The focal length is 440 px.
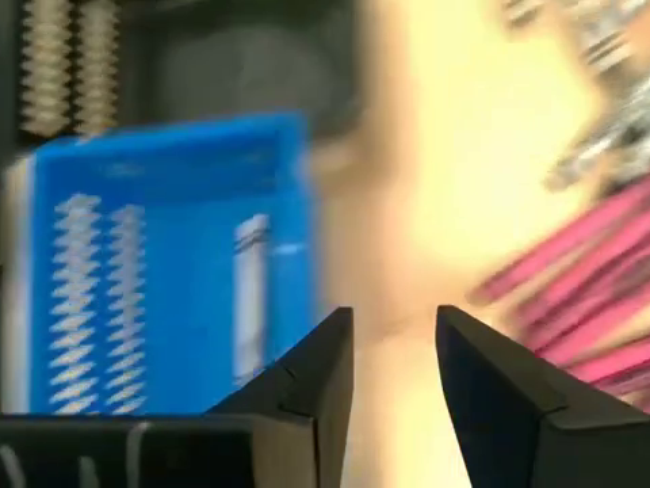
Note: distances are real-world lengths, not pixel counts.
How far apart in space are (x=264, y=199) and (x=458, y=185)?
3.45 inches

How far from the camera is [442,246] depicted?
0.185 metres

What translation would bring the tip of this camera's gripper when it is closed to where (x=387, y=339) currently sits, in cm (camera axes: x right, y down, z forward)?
(0.8, 2.2, 7.9)

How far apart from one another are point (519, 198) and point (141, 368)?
18.7 cm

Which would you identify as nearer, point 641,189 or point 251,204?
point 641,189

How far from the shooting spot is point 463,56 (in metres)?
0.190

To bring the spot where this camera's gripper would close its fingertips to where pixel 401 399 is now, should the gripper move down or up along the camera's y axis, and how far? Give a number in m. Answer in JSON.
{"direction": "down", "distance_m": 0.046}

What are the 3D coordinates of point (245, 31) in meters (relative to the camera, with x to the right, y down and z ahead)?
(-0.039, -0.105, 0.221)

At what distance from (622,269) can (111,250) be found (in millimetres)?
213

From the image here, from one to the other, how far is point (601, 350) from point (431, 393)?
6.9 cm

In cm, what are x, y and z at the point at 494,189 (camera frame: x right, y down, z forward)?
(7.2, -2.3, 18.1)

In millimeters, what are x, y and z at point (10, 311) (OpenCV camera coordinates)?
(-167, 36, 245)

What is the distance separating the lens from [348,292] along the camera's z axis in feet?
0.637

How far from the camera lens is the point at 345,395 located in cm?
8.2

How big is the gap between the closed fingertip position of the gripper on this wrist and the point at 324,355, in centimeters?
3.7

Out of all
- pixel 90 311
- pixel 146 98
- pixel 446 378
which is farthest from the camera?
pixel 146 98

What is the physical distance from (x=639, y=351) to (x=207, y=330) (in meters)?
0.179

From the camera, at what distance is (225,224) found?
0.694 feet

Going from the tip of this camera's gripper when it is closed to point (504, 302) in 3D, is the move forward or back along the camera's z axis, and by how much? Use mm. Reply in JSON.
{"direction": "forward", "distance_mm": 67}

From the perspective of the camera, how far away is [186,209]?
0.712 feet

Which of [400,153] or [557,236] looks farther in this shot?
[400,153]

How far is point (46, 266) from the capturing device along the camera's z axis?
17.6cm

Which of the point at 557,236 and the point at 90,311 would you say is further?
the point at 90,311

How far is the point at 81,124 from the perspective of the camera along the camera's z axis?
215 millimetres

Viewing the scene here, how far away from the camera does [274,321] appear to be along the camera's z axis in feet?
0.655

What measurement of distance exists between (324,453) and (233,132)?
11.7 cm

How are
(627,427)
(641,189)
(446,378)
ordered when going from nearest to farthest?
(627,427) < (446,378) < (641,189)
